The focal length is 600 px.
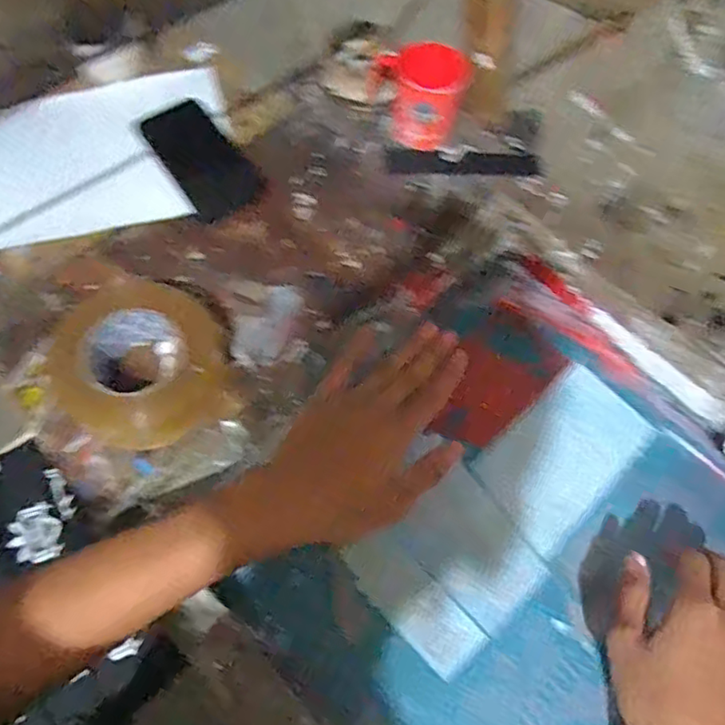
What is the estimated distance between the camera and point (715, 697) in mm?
338

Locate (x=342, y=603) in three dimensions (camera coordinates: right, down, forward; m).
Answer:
(-0.015, 0.183, 0.457)

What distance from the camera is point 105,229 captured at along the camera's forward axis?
0.597 meters

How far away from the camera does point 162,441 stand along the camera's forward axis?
1.646 feet

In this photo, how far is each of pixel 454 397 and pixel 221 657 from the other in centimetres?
33.1

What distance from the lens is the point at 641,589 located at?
1.291 feet

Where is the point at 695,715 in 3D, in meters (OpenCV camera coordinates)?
(0.186, 0.197, 0.335)

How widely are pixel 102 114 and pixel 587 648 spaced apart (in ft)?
2.263

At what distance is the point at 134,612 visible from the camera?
13.57 inches

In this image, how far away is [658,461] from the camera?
0.516m

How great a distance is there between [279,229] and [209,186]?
0.091 metres

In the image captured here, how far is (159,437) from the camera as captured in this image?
1.643ft

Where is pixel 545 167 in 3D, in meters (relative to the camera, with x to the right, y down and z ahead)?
(0.206, -0.219, 0.673)

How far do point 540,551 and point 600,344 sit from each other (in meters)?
0.201

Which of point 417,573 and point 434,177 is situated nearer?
point 417,573

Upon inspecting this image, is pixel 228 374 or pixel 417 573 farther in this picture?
pixel 228 374

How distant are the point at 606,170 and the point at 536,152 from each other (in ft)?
0.260

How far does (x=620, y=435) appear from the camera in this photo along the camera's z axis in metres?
0.525

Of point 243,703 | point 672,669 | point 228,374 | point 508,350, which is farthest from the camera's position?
point 508,350

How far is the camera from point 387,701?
0.437 meters

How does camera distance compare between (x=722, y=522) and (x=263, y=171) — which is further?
(x=263, y=171)

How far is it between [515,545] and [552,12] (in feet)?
1.648

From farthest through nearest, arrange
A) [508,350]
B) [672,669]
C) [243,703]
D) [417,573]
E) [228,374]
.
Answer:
1. [508,350]
2. [228,374]
3. [417,573]
4. [243,703]
5. [672,669]
